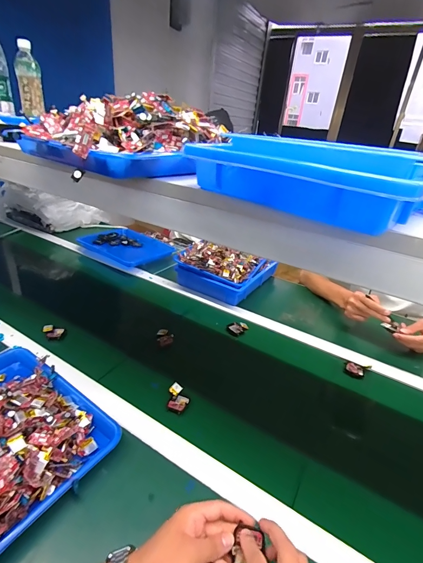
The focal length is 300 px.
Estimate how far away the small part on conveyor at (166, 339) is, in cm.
74.8
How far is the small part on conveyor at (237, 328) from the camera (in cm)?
81.7
